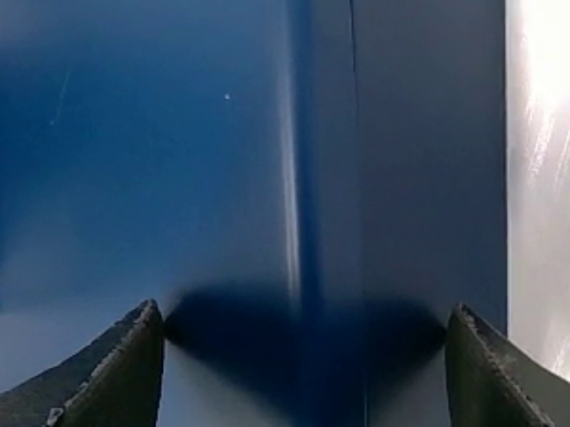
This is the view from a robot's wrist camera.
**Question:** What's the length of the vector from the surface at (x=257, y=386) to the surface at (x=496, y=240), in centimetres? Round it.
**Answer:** Roughly 6 centimetres.

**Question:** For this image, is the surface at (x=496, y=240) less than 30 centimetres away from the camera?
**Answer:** yes

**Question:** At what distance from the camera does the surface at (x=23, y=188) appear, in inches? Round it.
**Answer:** It's 8 inches away.

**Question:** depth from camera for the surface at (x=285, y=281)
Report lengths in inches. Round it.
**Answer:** About 5 inches.

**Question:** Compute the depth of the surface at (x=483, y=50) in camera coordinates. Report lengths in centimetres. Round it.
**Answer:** The camera is 16 centimetres from the surface at (x=483, y=50).

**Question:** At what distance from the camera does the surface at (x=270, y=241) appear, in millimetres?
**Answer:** Close to 129 millimetres.

